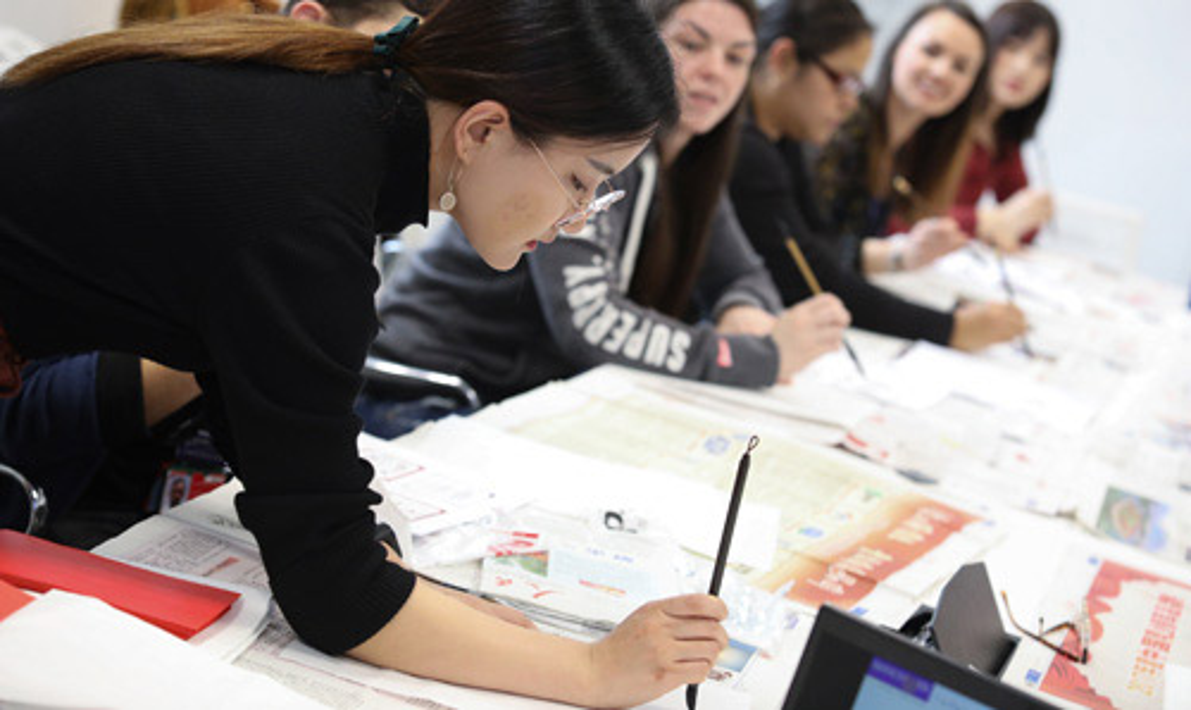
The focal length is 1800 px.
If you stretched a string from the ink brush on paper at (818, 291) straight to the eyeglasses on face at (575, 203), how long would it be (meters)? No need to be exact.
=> 1.1
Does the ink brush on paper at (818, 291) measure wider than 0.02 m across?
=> Nope.
